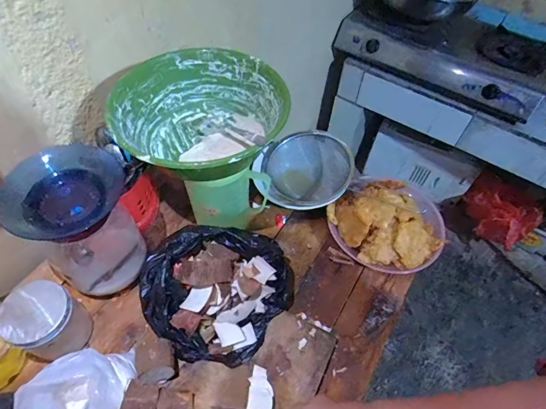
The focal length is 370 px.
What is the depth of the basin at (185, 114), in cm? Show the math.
Endpoints: (104, 114), (289, 114)
Physical size ≈ 27.0 cm
Size in pixels = 289 - 104 = 185 px
Distance = focal length · physical size / size in pixels = 370 · 27.0 / 185 = 54.0 cm
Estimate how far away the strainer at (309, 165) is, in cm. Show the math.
Endpoints: (252, 169), (354, 169)
Physical size ≈ 20.5 cm
Size in pixels = 354 - 252 = 102 px
Distance = focal length · physical size / size in pixels = 370 · 20.5 / 102 = 74.4 cm
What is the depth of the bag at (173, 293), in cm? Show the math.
Endpoints: (139, 296), (293, 296)
Physical size ≈ 25.1 cm
Size in pixels = 293 - 139 = 154 px
Distance = focal length · physical size / size in pixels = 370 · 25.1 / 154 = 60.3 cm
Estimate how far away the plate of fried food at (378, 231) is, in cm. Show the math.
Endpoints: (327, 227), (445, 227)
Physical size ≈ 21.8 cm
Size in pixels = 445 - 327 = 118 px
Distance = focal length · physical size / size in pixels = 370 · 21.8 / 118 = 68.4 cm
